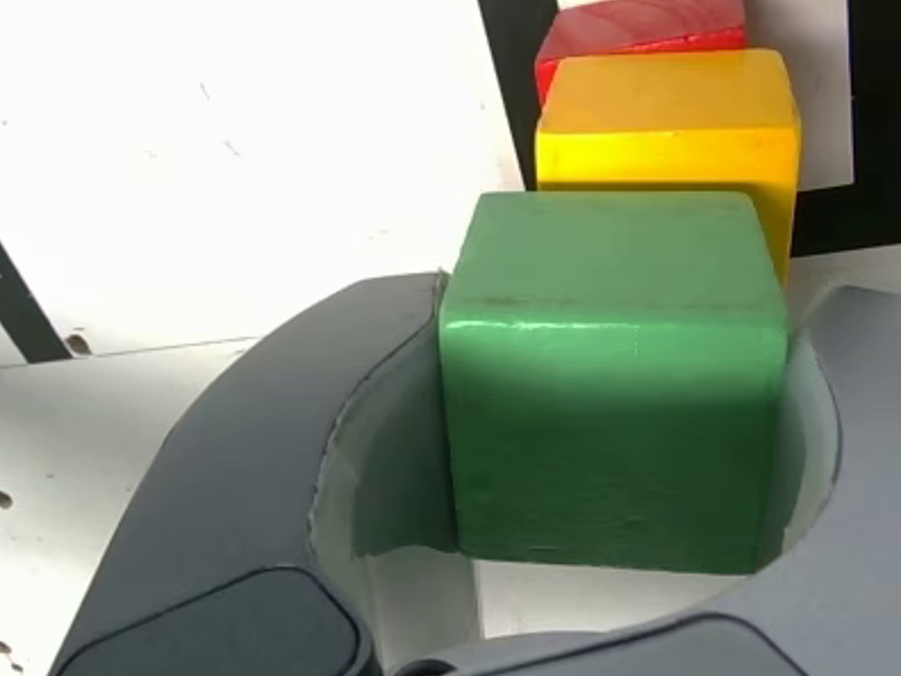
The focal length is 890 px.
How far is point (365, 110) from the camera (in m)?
0.227
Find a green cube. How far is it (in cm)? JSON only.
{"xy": [613, 324], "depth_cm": 9.8}
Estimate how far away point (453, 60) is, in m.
0.215
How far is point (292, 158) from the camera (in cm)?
24.0
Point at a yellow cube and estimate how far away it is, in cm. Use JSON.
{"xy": [649, 119], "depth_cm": 13.7}
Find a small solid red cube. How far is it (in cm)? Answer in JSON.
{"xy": [699, 17], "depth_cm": 17.3}
